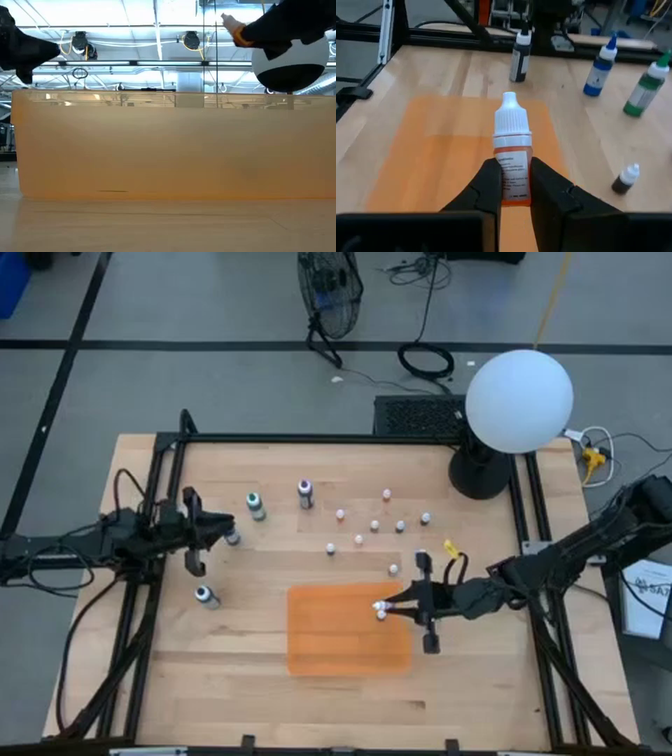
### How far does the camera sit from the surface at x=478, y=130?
342mm

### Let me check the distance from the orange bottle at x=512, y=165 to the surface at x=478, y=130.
251mm

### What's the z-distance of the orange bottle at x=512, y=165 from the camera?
94mm

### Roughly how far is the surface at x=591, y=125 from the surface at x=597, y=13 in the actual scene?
3511mm

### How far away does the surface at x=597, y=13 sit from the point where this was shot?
3285mm

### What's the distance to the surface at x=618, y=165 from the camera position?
332mm

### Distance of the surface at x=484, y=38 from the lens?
557mm

